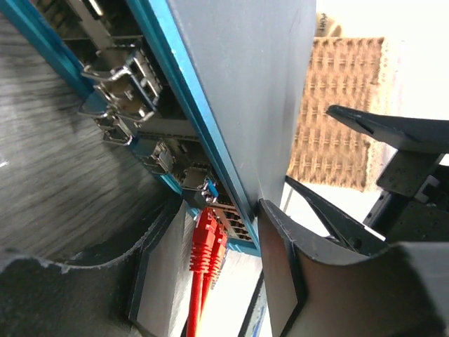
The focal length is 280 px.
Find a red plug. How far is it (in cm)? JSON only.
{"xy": [219, 249], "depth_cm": 16.9}
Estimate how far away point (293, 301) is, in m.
0.076
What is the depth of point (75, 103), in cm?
8.6
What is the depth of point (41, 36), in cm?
6.9
